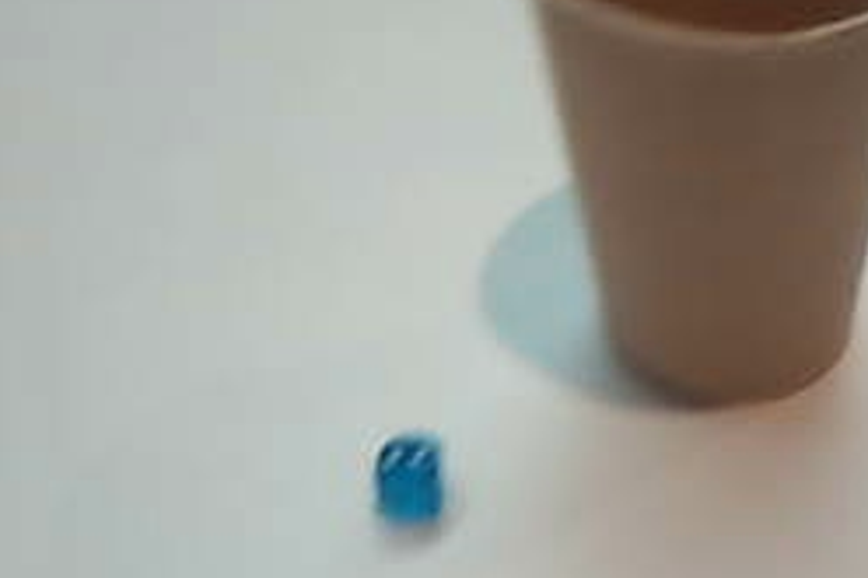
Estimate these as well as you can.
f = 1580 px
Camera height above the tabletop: 236 millimetres
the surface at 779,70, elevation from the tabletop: 88 millimetres
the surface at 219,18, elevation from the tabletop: 0 millimetres
